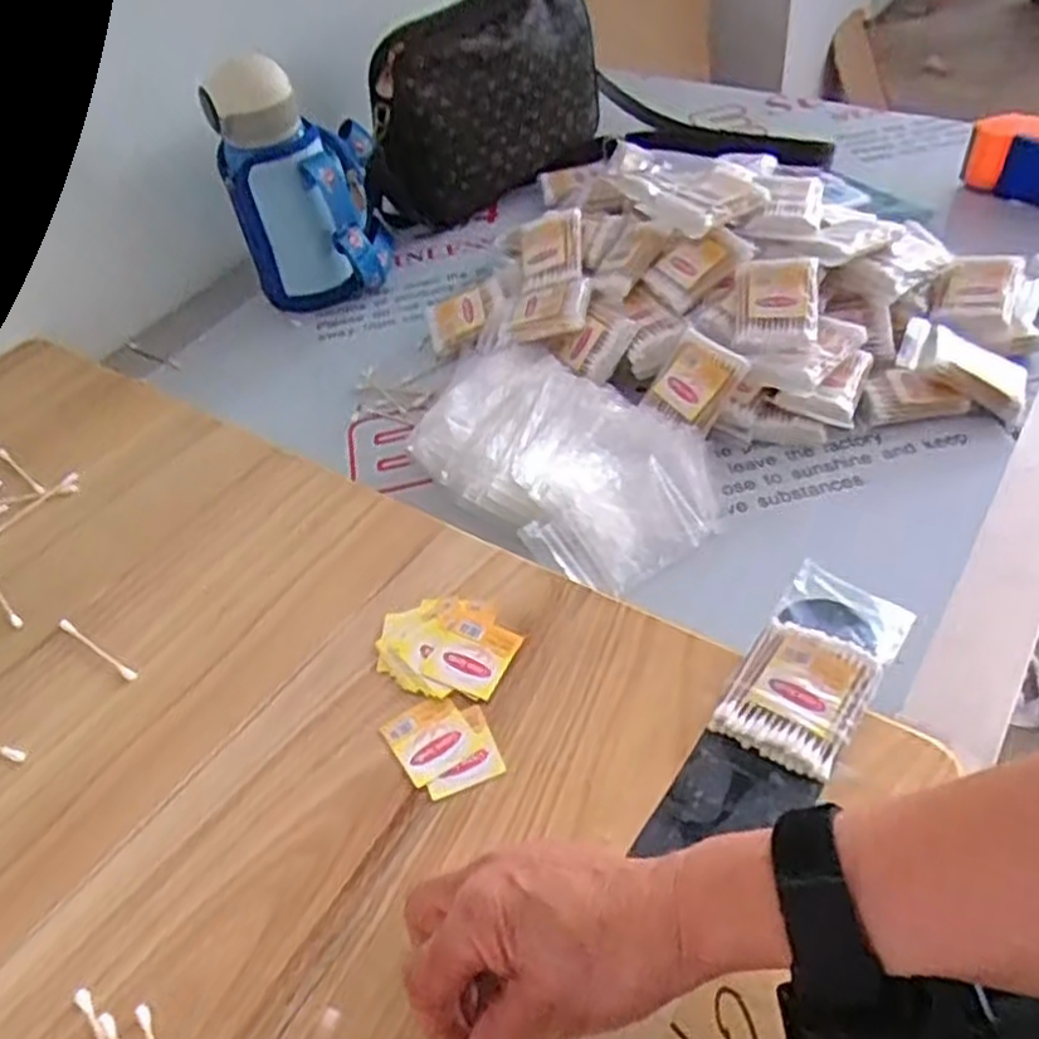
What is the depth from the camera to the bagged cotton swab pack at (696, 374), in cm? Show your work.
Opposite edges: (723, 346), (676, 420)
Real size across the view ≈ 6.5 cm
Apparent size = sqrt((723 - 676)^2 + (420 - 346)^2) = 88 px
Focal length ≈ 870 px
Distance = focal length * real size / apparent size = 870 * 6.5 / 88 = 64.3 cm
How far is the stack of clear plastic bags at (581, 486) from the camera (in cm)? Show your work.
Opposite edges: (434, 401), (703, 541)
Real size across the view ≈ 22.0 cm
Apparent size = sqrt((703 - 434)^2 + (541 - 401)^2) = 303 px
Distance = focal length * real size / apparent size = 870 * 22.0 / 303 = 63.2 cm
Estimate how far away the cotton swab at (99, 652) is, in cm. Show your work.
Opposite edges: (58, 622), (135, 680)
Real size across the view ≈ 5.7 cm
Apparent size = sqrt((135 - 58)^2 + (680 - 622)^2) = 96 px
Distance = focal length * real size / apparent size = 870 * 5.7 / 96 = 51.7 cm
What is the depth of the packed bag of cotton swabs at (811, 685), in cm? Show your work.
Opposite edges: (857, 587), (762, 757)
Real size across the view ≈ 10.1 cm
Apparent size = sqrt((857 - 762)^2 + (757 - 587)^2) = 195 px
Distance = focal length * real size / apparent size = 870 * 10.1 / 195 = 45.1 cm
